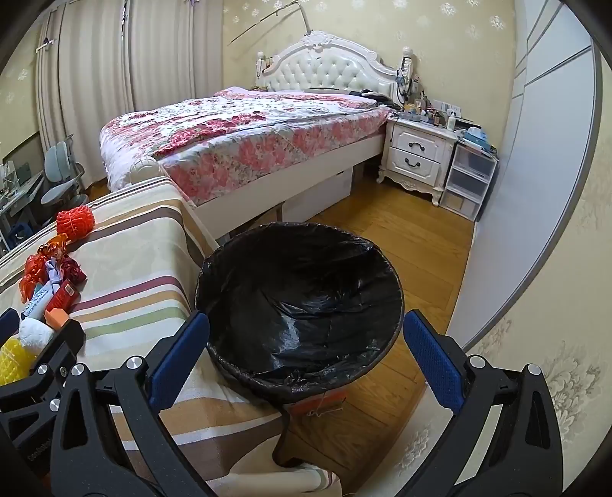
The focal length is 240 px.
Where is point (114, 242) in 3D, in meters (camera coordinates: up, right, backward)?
(0.005, -0.261, -0.241)

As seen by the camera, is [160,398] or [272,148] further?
[272,148]

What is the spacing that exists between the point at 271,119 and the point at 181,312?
883mm

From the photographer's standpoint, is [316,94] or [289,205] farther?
[316,94]

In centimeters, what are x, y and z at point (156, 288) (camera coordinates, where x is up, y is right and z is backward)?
(-4.1, -14.7, -19.5)

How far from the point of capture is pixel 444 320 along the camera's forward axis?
85.0cm

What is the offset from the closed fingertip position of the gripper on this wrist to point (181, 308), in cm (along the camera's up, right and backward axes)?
(-2.1, -11.8, -6.4)

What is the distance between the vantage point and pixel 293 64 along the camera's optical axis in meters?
1.986

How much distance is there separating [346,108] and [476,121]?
1.142m

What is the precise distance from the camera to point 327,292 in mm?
421

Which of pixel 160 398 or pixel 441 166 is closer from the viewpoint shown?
pixel 160 398

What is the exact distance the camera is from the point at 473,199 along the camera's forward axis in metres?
1.371

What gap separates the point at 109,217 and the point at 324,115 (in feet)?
3.440

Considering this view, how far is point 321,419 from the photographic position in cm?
58.7

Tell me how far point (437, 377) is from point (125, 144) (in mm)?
1136

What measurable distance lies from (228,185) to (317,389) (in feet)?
2.450

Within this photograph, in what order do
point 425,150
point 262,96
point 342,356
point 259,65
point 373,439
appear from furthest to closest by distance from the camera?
1. point 259,65
2. point 262,96
3. point 425,150
4. point 373,439
5. point 342,356

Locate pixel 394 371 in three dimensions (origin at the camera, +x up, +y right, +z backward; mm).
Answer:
(-437, 307, -704)

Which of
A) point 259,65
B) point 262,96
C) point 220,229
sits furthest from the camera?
point 259,65

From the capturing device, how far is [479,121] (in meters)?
1.309

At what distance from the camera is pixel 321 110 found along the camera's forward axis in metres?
1.084

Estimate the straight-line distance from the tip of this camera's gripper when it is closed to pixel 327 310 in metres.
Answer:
0.258

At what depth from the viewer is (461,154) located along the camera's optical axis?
1.292 metres

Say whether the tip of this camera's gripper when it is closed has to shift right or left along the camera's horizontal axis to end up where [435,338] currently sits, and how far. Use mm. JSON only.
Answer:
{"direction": "right", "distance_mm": 50}

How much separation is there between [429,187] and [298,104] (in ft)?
3.572

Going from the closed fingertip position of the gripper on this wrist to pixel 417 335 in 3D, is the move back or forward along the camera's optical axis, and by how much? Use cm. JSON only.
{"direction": "back", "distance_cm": 3.7}

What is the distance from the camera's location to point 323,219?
1386 millimetres
